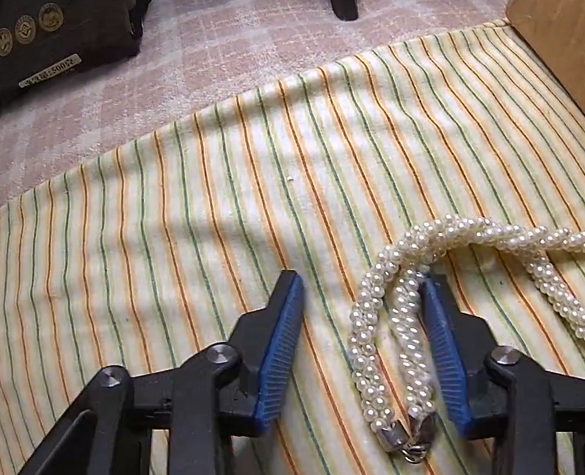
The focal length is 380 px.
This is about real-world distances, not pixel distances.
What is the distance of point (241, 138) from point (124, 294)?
7.6 centimetres

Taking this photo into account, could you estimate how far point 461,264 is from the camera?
0.12 metres

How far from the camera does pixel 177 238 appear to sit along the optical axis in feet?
0.43

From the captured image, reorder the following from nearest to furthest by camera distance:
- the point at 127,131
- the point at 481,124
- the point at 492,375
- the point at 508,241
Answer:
the point at 492,375
the point at 508,241
the point at 481,124
the point at 127,131

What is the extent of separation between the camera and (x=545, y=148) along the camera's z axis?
0.428 feet

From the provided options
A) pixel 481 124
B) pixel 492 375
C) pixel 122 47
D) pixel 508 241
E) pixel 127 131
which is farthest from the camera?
pixel 122 47

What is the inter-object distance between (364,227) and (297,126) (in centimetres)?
5.1

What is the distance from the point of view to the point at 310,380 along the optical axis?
0.11 m

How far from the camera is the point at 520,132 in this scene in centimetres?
13.5

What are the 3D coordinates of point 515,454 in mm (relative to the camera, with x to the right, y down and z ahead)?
(37, 41, 50)

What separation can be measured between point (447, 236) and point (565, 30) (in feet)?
0.40

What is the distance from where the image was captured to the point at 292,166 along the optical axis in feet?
0.45

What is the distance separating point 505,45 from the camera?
16.2 cm

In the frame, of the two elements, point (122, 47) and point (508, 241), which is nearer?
point (508, 241)

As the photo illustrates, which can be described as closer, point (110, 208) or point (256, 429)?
point (256, 429)

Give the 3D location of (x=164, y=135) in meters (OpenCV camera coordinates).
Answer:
(-0.056, -0.041, 0.150)

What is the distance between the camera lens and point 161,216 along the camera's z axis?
136mm

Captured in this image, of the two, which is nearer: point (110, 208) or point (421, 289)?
point (421, 289)

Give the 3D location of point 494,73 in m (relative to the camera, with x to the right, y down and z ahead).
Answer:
(0.098, -0.079, 0.152)

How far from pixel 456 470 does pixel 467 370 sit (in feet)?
0.15

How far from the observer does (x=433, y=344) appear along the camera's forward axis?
103mm

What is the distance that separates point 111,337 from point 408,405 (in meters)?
0.10

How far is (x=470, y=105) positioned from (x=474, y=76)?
0.02m
